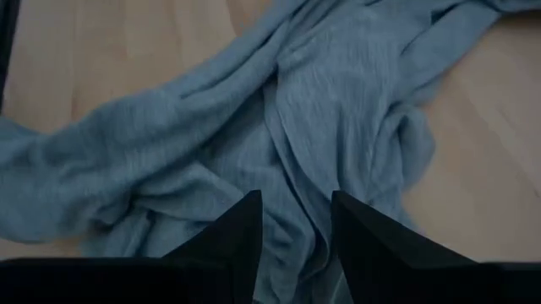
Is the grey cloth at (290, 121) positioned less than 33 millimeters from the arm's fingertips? nope
